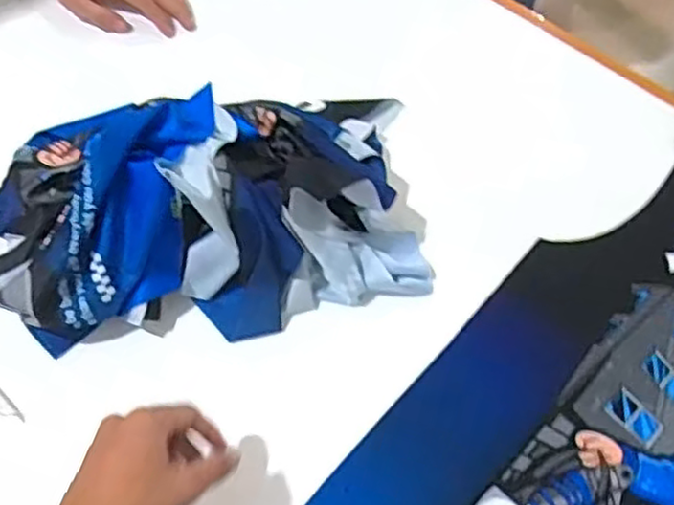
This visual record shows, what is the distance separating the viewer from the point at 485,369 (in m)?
0.609

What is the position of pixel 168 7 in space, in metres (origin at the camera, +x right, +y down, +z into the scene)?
(-0.192, -0.281, 0.805)

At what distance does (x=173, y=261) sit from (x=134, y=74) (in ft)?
1.025

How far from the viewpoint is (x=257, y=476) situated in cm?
57.2

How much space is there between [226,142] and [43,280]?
0.621 feet

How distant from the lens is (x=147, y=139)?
1.881 ft

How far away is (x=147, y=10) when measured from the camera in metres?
0.800

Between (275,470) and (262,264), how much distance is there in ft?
0.564

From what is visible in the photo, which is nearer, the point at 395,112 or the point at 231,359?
the point at 231,359

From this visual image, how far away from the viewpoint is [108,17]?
0.803m

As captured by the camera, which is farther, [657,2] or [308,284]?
[657,2]

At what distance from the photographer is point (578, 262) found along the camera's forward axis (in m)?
0.666

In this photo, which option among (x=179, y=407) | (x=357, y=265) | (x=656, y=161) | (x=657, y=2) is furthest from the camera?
(x=657, y=2)

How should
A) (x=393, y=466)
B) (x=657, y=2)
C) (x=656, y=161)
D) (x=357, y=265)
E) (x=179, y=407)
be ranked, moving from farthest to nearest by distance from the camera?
1. (x=657, y=2)
2. (x=656, y=161)
3. (x=357, y=265)
4. (x=393, y=466)
5. (x=179, y=407)

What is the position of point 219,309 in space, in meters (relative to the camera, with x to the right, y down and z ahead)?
(-0.108, 0.053, 0.649)

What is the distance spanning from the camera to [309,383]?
611mm

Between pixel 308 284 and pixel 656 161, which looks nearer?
pixel 308 284

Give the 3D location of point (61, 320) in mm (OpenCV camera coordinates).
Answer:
(-233, 58, 596)

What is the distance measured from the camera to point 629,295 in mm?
664

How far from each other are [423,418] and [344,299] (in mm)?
128

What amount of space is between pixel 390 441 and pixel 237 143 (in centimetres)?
28.6

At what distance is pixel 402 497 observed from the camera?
562 millimetres

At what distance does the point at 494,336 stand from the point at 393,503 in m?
0.170
